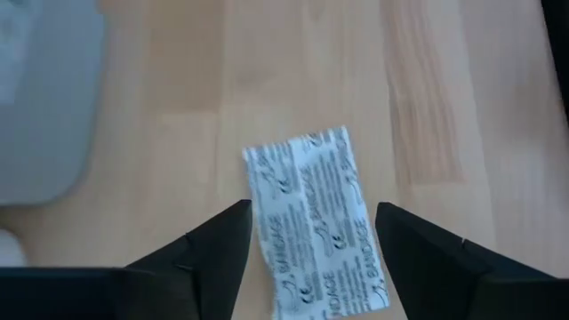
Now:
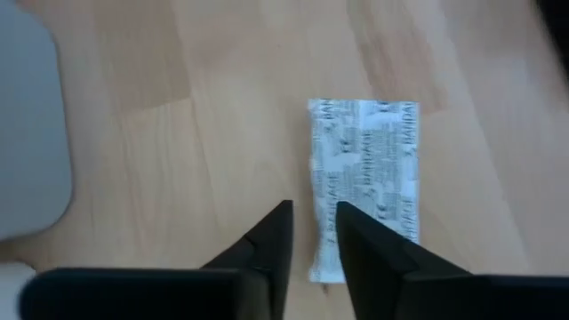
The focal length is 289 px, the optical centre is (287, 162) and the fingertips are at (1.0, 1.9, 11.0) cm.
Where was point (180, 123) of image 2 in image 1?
[201, 134]
